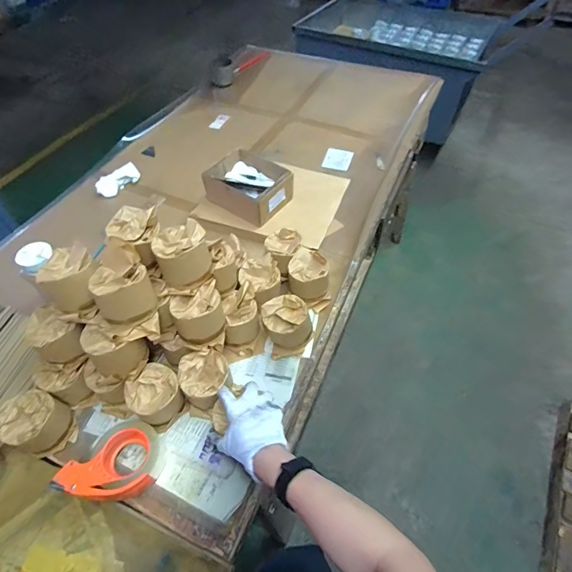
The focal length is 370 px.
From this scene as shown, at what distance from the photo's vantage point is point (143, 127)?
1370 millimetres

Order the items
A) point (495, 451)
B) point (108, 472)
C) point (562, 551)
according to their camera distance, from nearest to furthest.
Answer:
point (108, 472) → point (562, 551) → point (495, 451)

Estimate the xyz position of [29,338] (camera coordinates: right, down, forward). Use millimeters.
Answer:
(-455, 94, 654)

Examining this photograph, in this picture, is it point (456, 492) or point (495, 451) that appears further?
point (495, 451)

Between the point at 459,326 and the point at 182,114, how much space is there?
6.343ft

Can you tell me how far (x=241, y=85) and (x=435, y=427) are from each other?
171.7 cm

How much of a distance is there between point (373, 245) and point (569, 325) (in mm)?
1723

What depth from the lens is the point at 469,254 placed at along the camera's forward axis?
256.7 centimetres

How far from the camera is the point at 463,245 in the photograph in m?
2.608

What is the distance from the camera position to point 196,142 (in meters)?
1.339

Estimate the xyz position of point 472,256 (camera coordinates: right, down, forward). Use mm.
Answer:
(1294, -207, 2552)

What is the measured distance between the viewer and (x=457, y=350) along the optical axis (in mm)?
2114

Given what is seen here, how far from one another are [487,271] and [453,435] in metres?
1.303

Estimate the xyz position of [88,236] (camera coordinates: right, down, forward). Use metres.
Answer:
(-0.595, -0.149, 1.110)

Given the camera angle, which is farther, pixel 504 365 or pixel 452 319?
pixel 452 319

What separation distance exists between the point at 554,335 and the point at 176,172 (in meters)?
2.265

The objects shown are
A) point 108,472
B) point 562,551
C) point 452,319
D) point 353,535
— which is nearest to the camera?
point 353,535

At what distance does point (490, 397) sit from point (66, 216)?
2014 mm

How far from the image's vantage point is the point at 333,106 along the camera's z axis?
4.643ft

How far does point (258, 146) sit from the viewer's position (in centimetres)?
128.3

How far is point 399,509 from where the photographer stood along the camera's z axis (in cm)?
139.5

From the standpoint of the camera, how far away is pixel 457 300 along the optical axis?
2410 millimetres

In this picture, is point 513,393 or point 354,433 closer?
point 354,433
